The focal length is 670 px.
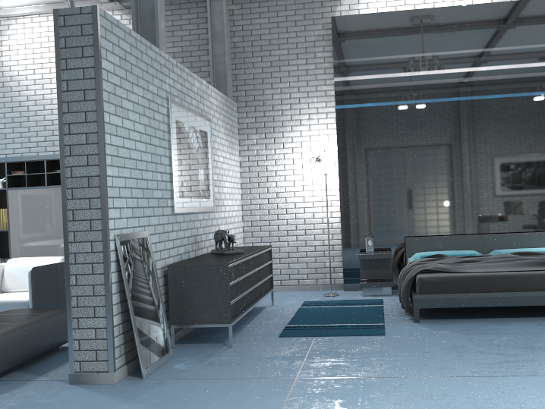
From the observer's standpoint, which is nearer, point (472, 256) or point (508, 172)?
point (472, 256)

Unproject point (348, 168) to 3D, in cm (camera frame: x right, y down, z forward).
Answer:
(97, -45, 853)

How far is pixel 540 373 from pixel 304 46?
18.6 ft

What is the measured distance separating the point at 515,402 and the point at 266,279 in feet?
12.7

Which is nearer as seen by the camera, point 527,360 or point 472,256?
point 527,360

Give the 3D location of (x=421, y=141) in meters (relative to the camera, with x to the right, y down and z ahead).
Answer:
(1.86, -0.79, 8.39)

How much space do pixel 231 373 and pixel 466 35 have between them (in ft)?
18.5

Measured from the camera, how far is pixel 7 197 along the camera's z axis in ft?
28.8

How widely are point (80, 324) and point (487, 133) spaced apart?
5701 mm

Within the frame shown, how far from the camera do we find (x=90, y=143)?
4.46m

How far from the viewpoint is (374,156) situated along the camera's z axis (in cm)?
848

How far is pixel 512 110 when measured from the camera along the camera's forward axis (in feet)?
27.0

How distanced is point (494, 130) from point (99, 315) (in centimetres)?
567

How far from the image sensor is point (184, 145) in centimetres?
630

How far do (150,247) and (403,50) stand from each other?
4.71 m

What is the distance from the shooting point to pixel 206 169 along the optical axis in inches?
277

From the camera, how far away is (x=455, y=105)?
27.3 ft

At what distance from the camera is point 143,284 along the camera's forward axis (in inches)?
192

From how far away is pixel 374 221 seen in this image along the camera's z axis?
848cm

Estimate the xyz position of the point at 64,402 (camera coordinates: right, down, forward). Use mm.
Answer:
(-1251, 1189, 4049)

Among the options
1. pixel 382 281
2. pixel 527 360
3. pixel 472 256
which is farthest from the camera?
pixel 382 281

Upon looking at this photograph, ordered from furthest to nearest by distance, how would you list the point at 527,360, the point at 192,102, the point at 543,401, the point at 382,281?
the point at 382,281, the point at 192,102, the point at 527,360, the point at 543,401

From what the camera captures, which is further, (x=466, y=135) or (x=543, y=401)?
(x=466, y=135)
